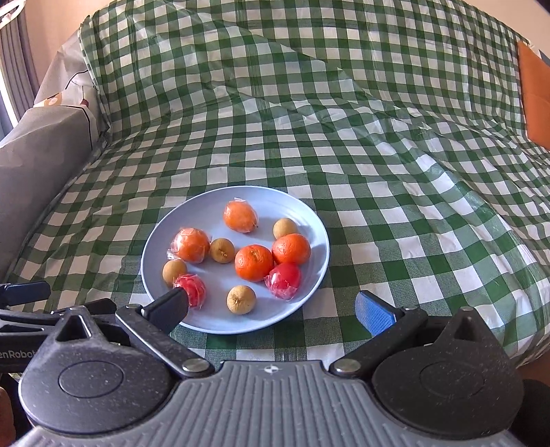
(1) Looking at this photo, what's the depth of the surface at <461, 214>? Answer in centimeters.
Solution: 30.4cm
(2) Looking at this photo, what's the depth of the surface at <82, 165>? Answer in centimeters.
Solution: 45.5cm
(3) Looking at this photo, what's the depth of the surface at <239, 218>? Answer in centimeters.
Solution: 28.9cm
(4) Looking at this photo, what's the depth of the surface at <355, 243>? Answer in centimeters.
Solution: 29.0cm
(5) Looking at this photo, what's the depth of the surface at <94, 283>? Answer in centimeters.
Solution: 25.7cm
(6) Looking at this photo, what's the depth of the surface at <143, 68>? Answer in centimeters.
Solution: 50.0cm
